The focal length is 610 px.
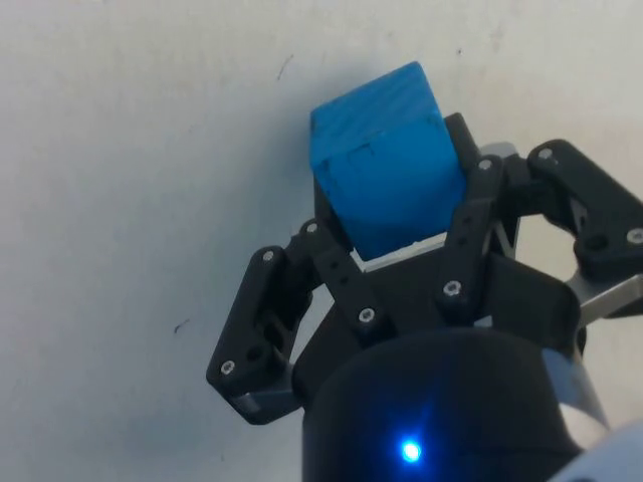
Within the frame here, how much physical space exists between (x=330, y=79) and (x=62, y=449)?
0.325 m

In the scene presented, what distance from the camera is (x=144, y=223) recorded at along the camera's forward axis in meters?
0.337

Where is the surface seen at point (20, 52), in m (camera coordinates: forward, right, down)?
(0.286, -0.140, -0.092)

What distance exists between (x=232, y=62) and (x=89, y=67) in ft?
0.220

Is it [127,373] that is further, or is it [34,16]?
[127,373]

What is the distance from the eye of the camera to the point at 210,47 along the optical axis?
285mm

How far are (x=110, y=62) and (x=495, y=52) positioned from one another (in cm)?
18.1

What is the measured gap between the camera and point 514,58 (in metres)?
0.291

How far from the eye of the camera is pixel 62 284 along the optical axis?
1.177ft

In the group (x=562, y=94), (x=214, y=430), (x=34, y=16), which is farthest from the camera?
(x=214, y=430)

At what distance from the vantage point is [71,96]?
0.976ft

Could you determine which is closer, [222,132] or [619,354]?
[222,132]

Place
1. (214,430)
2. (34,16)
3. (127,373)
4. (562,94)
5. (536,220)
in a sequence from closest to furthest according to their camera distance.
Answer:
(34,16) < (562,94) < (536,220) < (127,373) < (214,430)

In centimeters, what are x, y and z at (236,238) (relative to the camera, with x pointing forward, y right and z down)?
(34.3, -4.9, -0.7)

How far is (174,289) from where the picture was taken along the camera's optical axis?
36.2 centimetres

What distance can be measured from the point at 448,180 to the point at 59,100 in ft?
0.672

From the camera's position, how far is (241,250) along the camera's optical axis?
34.7 centimetres

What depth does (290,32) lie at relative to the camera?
282 mm

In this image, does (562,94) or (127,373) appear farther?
(127,373)

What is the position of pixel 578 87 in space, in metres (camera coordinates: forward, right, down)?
(0.299, 0.124, -0.080)

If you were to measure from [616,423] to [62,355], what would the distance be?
0.381 m

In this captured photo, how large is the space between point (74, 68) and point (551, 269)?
27.6cm

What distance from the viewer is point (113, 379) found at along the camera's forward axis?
15.79 inches
